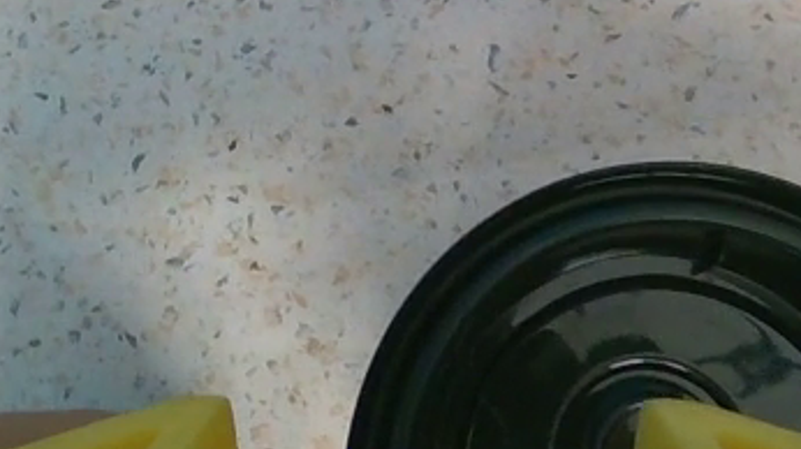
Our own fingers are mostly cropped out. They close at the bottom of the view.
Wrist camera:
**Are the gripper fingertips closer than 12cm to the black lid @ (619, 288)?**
yes

